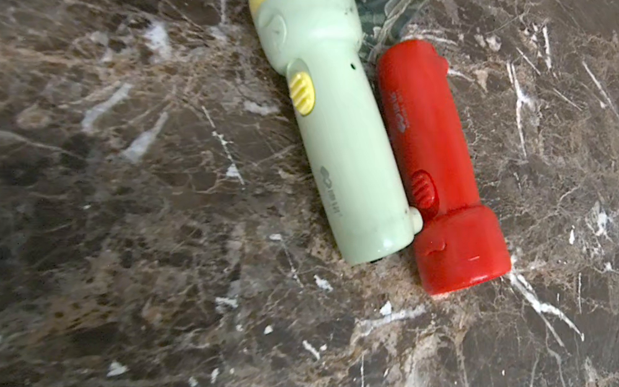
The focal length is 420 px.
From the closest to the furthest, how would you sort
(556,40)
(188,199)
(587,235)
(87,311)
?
(87,311) < (188,199) < (587,235) < (556,40)

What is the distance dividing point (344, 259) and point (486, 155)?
0.13 meters

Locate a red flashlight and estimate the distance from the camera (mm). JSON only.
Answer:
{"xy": [434, 165], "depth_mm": 195}

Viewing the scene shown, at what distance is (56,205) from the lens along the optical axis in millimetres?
163

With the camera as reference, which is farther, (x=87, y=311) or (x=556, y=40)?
(x=556, y=40)

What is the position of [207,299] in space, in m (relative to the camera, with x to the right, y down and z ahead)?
(-0.037, 0.039, 0.173)

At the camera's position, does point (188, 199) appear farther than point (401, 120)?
No

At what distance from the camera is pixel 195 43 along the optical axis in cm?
19.7

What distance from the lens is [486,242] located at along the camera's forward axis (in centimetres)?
18.1

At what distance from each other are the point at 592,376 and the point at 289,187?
242 millimetres

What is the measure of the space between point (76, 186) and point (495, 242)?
16.8 centimetres

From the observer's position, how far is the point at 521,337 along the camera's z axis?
0.763ft

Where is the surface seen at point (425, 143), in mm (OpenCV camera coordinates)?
(57, -23, 198)

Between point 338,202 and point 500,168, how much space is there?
0.14 metres

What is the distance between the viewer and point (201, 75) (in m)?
0.19

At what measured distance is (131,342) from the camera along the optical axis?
16.0 cm

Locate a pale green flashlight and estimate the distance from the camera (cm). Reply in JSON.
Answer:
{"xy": [333, 120], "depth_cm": 17.7}

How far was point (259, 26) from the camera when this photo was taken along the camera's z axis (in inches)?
7.41

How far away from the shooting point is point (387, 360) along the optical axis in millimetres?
195
